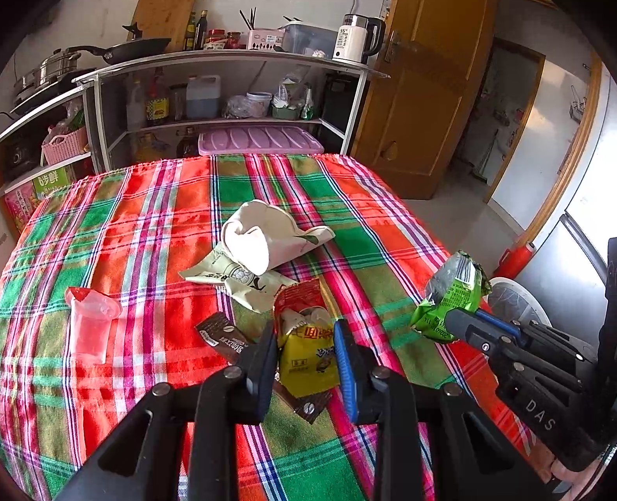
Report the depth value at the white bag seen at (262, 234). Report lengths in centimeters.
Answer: Roughly 16.1 centimeters
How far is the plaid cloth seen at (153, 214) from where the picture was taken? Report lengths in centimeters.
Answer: Roughly 21.6 centimeters
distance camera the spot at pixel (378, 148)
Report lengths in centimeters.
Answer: Roughly 114.7 centimeters
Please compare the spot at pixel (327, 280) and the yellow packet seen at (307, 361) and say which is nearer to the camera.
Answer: The yellow packet seen at (307, 361)
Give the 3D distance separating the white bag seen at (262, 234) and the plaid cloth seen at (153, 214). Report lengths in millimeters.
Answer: Roughly 147 millimeters
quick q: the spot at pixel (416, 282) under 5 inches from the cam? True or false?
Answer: False
